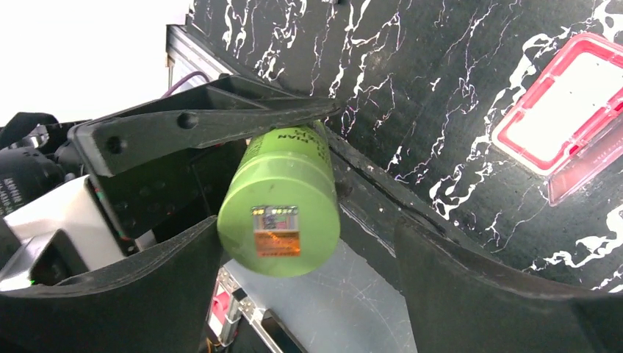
What's the spacing between the jaw tips and the orange sticker at <278, 244>?
About 0.023 m
Which way should the end effector shift to line up with the small sticker at <275, 218>, left or right?
Left
